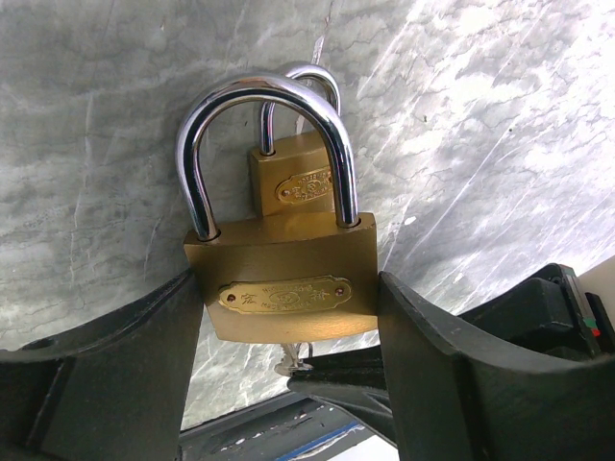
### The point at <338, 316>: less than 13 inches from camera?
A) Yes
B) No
A

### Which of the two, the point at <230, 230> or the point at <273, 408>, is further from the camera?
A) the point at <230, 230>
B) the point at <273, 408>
B

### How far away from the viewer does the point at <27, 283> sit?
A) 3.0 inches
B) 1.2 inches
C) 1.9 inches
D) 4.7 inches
D

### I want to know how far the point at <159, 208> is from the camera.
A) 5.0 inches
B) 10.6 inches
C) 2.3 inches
A

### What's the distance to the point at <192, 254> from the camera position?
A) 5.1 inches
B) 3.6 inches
A

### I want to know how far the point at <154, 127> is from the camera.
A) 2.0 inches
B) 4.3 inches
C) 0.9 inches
B

